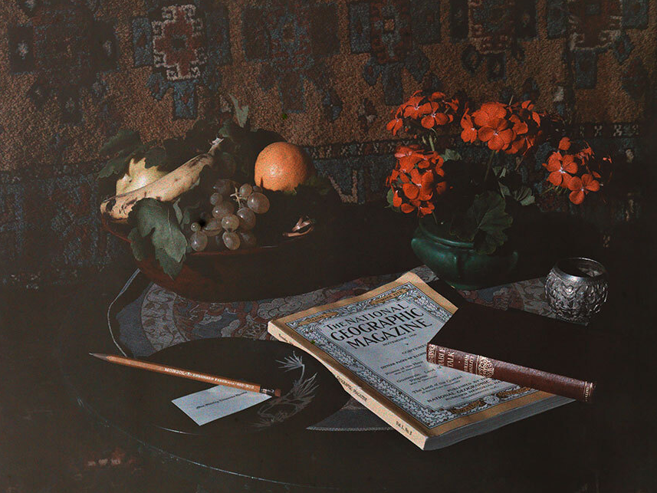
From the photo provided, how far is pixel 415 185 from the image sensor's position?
81 centimetres

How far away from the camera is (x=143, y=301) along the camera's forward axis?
887mm

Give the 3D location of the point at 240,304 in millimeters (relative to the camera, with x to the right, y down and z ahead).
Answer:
(-126, 82, 877)

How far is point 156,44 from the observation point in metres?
1.28

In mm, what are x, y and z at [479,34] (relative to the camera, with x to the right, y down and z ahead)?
(324, -456, 1333)

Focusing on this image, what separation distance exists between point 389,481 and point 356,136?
0.94 meters

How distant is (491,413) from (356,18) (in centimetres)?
95

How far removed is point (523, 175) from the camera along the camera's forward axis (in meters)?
1.47

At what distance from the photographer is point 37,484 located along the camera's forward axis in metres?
1.14

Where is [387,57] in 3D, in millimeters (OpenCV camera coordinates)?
(127, -409, 1335)

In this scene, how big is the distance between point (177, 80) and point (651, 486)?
46.3 inches

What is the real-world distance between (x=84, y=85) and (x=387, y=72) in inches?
25.5

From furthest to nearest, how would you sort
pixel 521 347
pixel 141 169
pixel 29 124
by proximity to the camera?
pixel 29 124, pixel 141 169, pixel 521 347

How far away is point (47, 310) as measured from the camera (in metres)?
1.34

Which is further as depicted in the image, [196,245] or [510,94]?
[510,94]

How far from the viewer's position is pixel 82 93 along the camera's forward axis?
50.9 inches

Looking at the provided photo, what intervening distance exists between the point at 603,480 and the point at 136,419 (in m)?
0.80

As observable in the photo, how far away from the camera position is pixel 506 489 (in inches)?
40.7

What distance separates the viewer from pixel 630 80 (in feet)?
4.55

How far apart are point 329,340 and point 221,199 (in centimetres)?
24

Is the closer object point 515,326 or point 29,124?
point 515,326

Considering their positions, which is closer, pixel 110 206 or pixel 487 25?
pixel 110 206

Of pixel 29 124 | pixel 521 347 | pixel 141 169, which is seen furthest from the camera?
pixel 29 124
